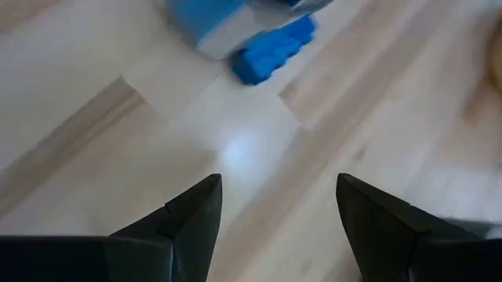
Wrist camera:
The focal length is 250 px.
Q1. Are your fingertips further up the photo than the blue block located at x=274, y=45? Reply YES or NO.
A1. NO

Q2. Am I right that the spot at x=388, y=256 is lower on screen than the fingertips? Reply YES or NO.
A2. YES

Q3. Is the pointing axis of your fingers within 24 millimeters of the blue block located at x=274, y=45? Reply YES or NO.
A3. NO

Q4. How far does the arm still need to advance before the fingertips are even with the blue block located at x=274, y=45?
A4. ~85 millimeters

